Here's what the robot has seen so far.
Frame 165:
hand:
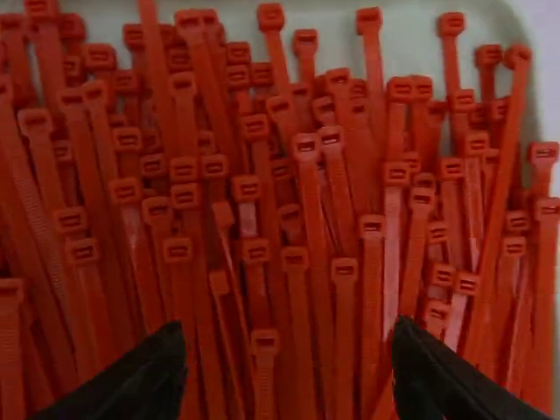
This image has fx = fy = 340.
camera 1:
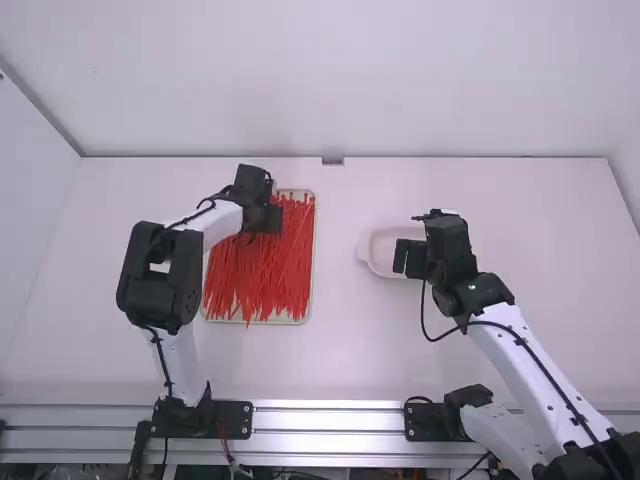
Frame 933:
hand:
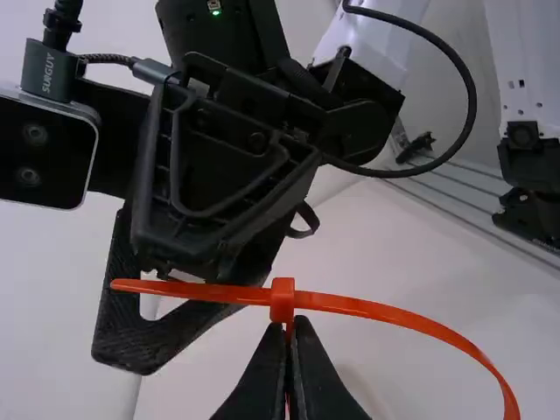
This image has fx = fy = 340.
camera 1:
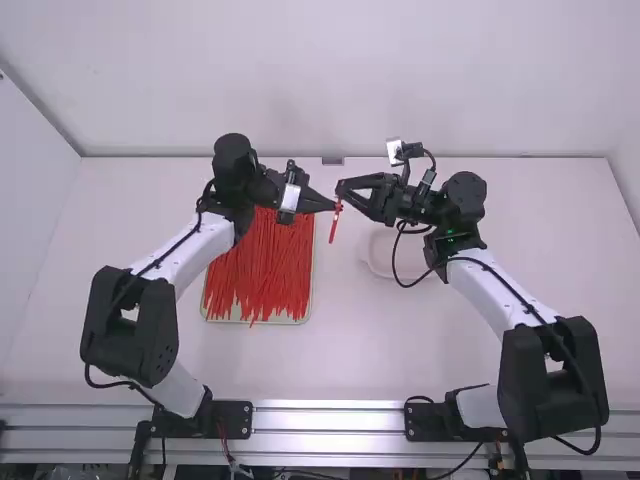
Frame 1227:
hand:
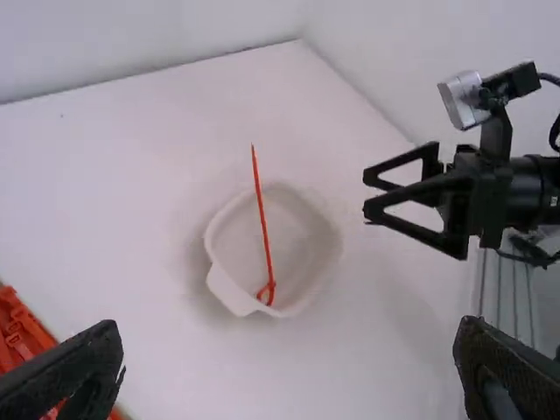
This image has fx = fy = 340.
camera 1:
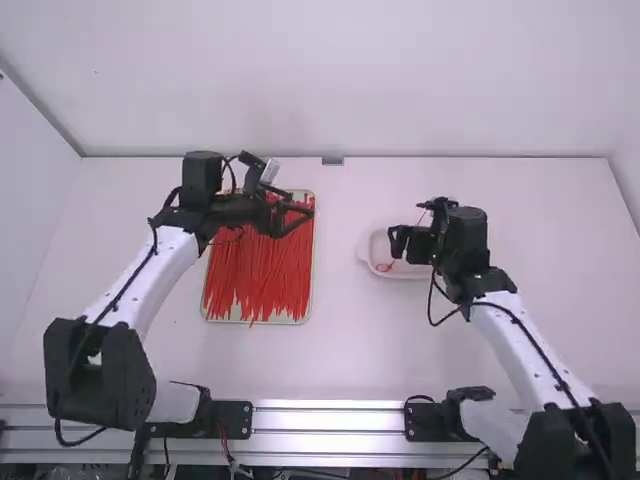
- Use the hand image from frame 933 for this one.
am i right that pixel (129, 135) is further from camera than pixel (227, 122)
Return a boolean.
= true
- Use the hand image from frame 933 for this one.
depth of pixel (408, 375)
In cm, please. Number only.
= 41.4
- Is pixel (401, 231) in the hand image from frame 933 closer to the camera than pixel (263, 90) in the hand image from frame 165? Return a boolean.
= false
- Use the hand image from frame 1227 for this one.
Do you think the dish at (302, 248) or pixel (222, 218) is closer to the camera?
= pixel (222, 218)
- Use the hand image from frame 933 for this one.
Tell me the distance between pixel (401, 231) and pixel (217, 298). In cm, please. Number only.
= 61.1
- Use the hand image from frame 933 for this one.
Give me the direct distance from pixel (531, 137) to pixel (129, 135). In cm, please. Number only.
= 37.4
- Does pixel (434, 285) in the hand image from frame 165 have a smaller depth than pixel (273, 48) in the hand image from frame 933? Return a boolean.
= true
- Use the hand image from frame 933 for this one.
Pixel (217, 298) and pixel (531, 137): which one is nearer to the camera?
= pixel (217, 298)
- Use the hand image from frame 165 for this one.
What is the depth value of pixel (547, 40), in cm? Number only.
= 15.1
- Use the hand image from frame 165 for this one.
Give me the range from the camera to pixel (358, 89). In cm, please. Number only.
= 12.8
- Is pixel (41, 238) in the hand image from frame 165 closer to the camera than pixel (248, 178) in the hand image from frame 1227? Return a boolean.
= true
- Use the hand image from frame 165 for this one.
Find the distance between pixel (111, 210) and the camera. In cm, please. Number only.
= 11.4
